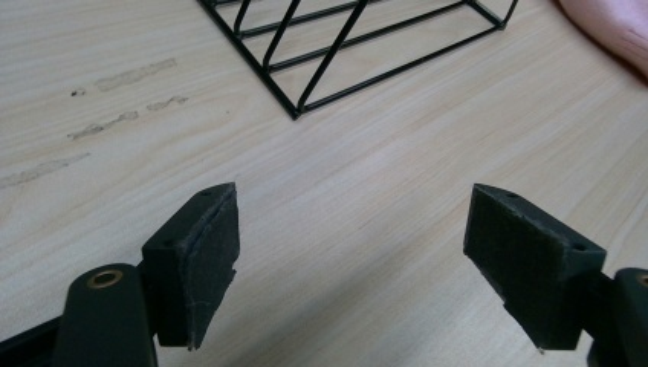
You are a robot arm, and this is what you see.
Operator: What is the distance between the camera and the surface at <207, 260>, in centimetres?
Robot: Looks like 7.4 centimetres.
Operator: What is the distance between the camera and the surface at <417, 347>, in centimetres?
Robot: Looks like 12.9 centimetres.
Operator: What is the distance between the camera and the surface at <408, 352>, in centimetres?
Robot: Looks like 12.8 centimetres.
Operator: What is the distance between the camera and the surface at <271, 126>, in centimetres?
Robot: Looks like 16.8 centimetres.
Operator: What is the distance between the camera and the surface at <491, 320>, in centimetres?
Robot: Looks like 14.0 centimetres.
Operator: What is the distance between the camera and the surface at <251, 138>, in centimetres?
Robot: Looks like 16.2 centimetres.
